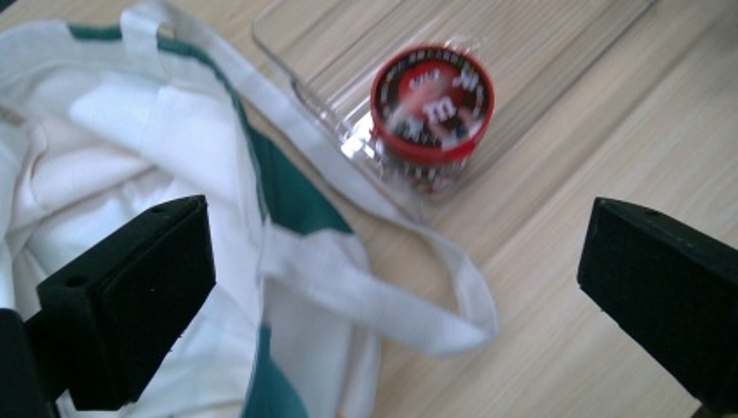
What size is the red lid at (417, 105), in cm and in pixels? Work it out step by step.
Actual span ≈ 6.2 cm
Opposite edges: (371, 105), (493, 105)
Apparent span = 493 − 371 = 122 px
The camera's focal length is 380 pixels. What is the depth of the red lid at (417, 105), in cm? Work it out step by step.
Depth = focal length × actual span ÷ apparent span = 380 × 6.2 ÷ 122 = 19.3 cm
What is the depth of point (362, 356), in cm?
20.4
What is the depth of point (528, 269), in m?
0.248
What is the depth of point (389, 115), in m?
0.195
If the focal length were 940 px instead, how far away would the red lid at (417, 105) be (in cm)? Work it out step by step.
Depth = focal length × actual span ÷ apparent span = 940 × 6.2 ÷ 122 = 47.8 cm
